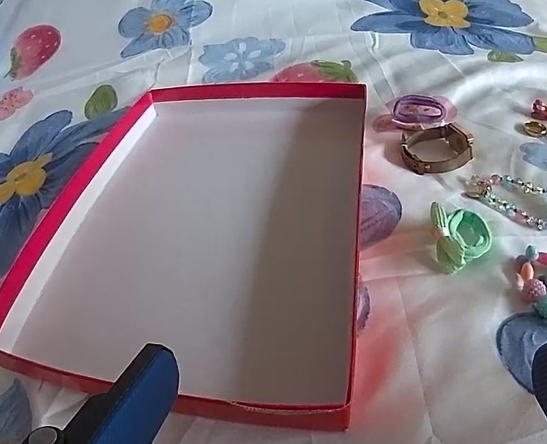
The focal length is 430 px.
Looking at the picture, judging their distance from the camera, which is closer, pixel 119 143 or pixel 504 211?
pixel 504 211

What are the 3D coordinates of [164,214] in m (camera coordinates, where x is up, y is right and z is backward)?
(0.005, -0.079, -0.304)

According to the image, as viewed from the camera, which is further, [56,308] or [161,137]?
[161,137]

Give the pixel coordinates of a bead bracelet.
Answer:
[516, 199]

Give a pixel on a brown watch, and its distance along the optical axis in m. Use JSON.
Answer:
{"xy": [435, 149], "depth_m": 0.343}

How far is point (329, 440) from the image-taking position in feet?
0.554

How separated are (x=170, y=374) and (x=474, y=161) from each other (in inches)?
11.63

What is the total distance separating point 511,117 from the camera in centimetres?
36.1

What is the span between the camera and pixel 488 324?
19.6 centimetres

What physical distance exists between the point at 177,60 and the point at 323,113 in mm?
274

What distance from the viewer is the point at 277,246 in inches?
10.46

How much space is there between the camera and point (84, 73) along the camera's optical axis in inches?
22.35

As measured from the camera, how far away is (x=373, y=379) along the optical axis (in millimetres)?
188

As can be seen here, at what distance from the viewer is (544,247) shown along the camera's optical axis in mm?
230

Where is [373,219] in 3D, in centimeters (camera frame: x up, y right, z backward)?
(0.1, 6.4, -27.2)

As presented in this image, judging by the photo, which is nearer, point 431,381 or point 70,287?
point 431,381

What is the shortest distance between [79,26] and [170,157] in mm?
427

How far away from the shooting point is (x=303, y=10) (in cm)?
58.9

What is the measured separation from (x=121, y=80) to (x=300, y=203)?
1.242 feet

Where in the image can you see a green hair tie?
(460,237)
